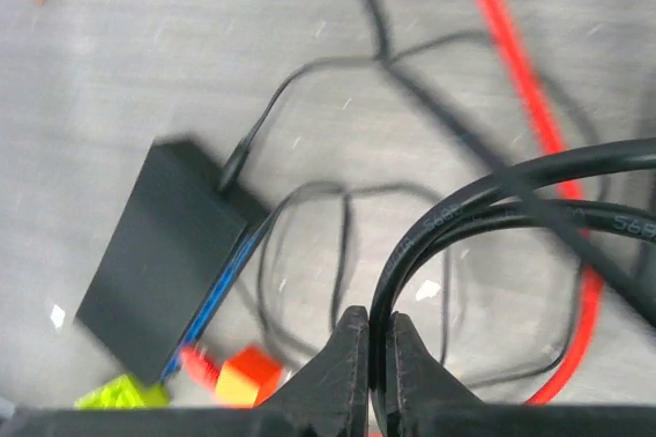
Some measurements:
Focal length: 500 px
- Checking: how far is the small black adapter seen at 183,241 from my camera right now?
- Roughly 25.5 centimeters
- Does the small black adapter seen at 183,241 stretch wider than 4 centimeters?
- Yes
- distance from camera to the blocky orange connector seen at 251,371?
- Roughly 27.5 centimeters
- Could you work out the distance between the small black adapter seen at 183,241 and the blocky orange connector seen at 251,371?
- Roughly 8.0 centimeters
